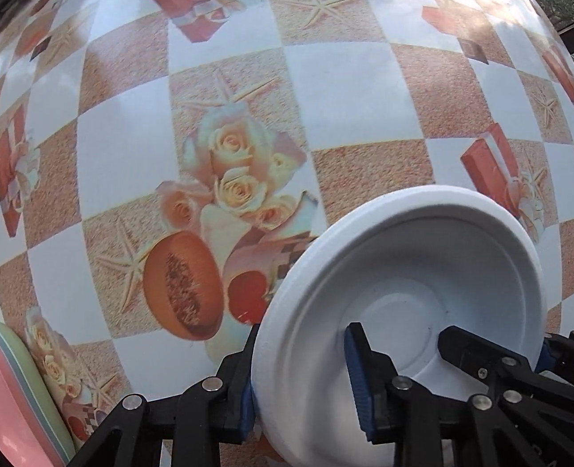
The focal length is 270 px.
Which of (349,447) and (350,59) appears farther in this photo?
(350,59)

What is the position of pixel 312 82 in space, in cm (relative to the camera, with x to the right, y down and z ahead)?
(1.1, -7.1, 11.4)

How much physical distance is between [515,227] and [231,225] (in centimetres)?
11.4

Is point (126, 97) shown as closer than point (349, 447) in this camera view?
No

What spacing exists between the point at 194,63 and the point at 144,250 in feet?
0.30

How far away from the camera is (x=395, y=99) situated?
0.377 ft

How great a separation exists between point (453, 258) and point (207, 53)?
0.15 meters

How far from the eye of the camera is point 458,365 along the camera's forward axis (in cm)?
9.7

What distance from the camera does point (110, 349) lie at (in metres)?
0.11

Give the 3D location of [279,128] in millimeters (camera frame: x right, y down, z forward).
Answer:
(-4, -46, 113)

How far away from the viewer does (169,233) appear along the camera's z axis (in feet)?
0.36

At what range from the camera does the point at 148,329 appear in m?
0.11

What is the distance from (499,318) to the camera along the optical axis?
98 millimetres

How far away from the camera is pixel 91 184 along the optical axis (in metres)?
0.11

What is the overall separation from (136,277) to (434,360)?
15.3cm

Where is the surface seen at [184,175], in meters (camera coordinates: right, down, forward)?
(-0.044, -0.026, 0.111)

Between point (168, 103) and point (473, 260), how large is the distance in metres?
0.16

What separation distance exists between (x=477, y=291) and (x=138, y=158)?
171 millimetres

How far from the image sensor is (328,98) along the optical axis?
114mm

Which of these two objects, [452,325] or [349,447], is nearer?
[349,447]

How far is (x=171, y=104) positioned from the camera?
4.38 inches
